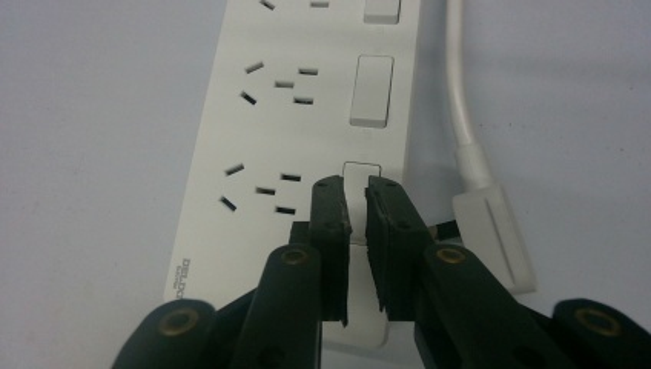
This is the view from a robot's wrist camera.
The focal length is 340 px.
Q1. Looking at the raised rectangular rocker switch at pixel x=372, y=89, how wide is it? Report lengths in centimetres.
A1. 1.3 cm.

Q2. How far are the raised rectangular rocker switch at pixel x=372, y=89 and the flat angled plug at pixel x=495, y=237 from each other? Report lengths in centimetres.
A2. 6.8 cm.

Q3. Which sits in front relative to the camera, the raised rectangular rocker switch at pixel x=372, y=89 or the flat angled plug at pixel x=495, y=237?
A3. The flat angled plug.

